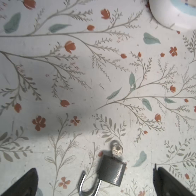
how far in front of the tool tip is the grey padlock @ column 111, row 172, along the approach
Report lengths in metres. 0.045 metres
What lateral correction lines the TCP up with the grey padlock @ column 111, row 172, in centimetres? right by 2.3 centimetres
